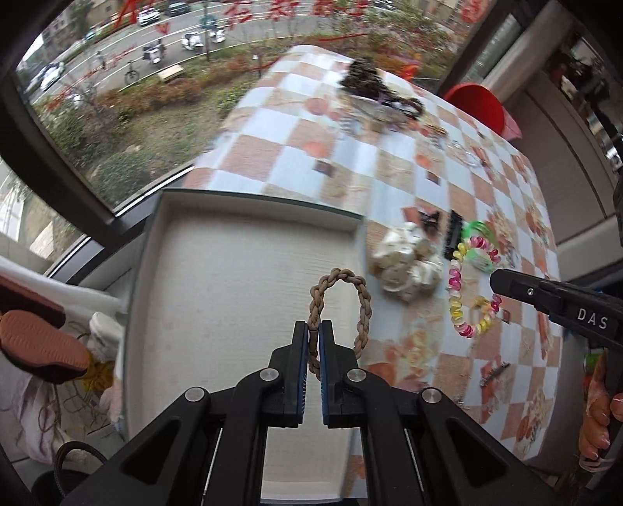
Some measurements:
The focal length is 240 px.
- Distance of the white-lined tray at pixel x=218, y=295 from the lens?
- 21.6 cm
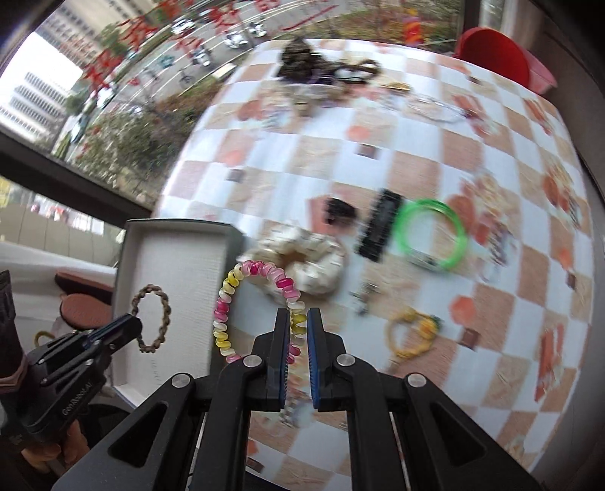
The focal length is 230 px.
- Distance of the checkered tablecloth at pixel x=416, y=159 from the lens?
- 24.1 cm
